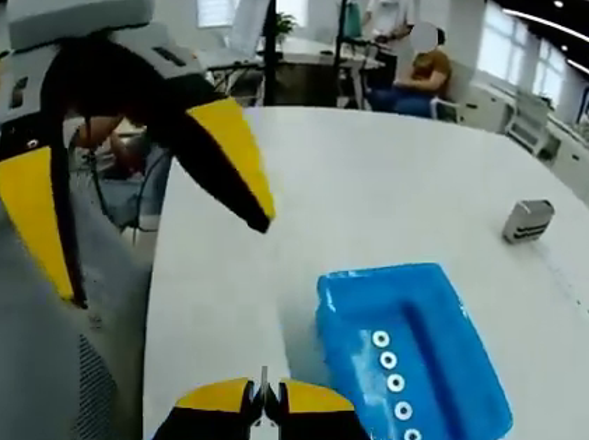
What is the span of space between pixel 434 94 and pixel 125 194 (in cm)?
199.7

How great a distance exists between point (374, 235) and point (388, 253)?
3.3 centimetres

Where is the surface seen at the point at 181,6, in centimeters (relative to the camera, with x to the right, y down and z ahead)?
(-139.5, -289.4, 295.7)

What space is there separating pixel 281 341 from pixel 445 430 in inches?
6.53

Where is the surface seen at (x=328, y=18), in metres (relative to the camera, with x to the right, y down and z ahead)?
(0.549, -2.838, 3.449)

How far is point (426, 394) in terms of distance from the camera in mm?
199

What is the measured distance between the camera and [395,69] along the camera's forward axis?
2.105 m

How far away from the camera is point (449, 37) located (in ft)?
9.137

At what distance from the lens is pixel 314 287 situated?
28.4 centimetres

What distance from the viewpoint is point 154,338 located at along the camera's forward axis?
216 mm

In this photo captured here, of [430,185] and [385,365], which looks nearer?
[385,365]

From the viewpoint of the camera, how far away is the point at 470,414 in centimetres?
16.7

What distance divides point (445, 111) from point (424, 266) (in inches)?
76.27

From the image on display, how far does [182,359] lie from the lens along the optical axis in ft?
0.677

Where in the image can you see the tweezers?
(262, 384)

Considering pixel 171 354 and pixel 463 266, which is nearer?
pixel 171 354

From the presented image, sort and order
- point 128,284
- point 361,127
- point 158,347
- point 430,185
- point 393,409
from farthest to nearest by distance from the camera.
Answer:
point 361,127, point 430,185, point 128,284, point 158,347, point 393,409

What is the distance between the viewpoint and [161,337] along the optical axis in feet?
0.716
